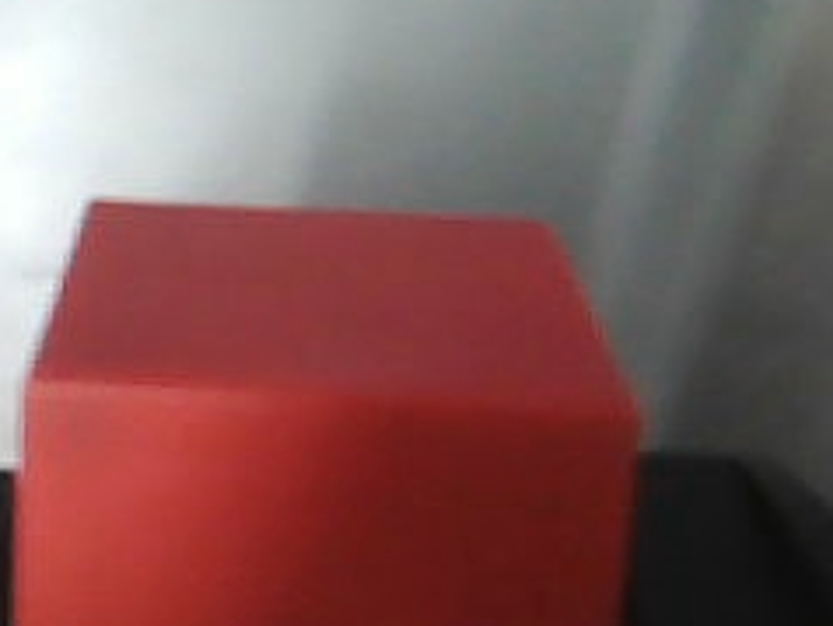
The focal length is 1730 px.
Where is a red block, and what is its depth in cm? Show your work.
Location: (327, 466)
Edges: (19, 554), (621, 579)
Span in the image = √((621 - 19)² + (579 - 554)²) = 603 px
Real span ≈ 3.2 cm
Distance = focal length · real span / span in the image = 1730 · 3.2 / 603 = 9.2 cm
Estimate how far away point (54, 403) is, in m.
0.090
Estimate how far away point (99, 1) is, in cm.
21.7
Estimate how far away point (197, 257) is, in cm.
11.2
